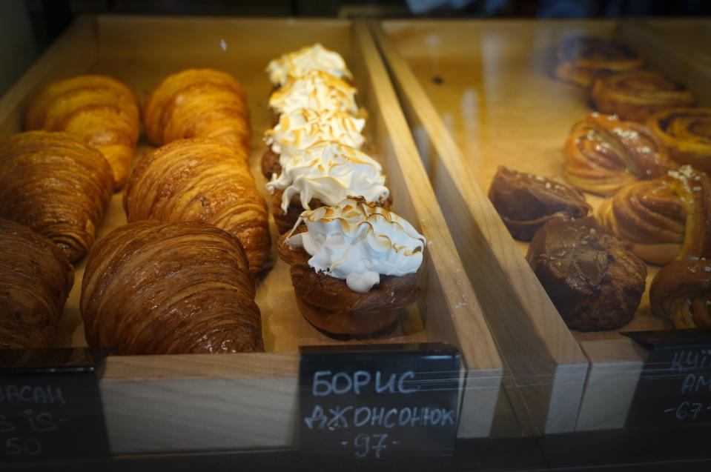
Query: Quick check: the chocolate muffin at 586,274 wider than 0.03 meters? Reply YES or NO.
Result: YES
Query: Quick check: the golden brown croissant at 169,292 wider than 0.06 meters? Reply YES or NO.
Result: YES
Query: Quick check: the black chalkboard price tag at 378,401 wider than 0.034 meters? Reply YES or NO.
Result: YES
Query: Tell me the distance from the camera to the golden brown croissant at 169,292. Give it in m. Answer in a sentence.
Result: In camera coordinates, the golden brown croissant at 169,292 has a depth of 0.501 meters.
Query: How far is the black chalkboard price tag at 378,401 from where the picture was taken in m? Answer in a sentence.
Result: The camera depth at the black chalkboard price tag at 378,401 is 0.451 meters.
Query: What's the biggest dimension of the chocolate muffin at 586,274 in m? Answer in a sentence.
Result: End to end, the chocolate muffin at 586,274 spans about 0.079 meters.
